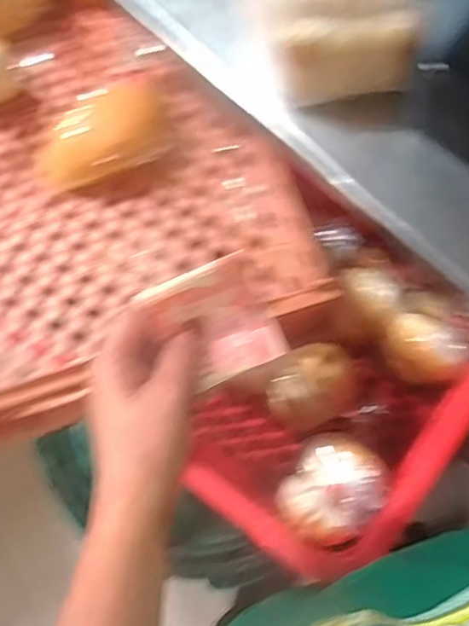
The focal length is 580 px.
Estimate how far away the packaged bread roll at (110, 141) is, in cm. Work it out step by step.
Edges: (34, 160), (166, 108)
True size ≈ 15.6 cm
Apparent size = sqrt((166 - 34)^2 + (160 - 108)^2) = 142 px
Distance = focal length * true size / apparent size = 580 * 15.6 / 142 = 63.7 cm
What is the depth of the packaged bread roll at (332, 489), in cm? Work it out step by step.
Edges: (365, 445), (302, 538)
True size ≈ 11.0 cm
Apparent size = sqrt((365 - 302)^2 + (538 - 445)^2) = 112 px
Distance = focal length * true size / apparent size = 580 * 11.0 / 112 = 57.0 cm
